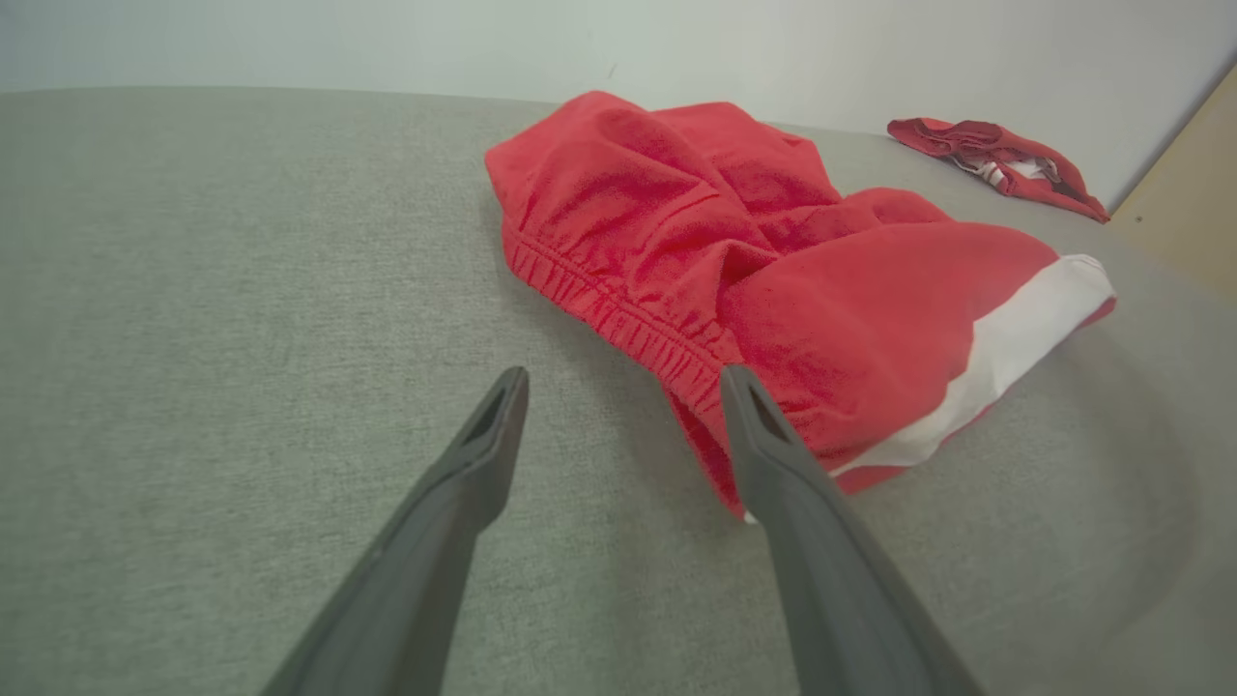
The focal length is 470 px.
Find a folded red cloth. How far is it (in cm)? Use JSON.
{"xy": [995, 159], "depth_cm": 44.5}
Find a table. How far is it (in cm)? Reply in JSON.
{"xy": [194, 291], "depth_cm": 17.9}
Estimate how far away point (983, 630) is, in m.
0.159
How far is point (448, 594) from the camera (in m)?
0.070
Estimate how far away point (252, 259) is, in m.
0.194
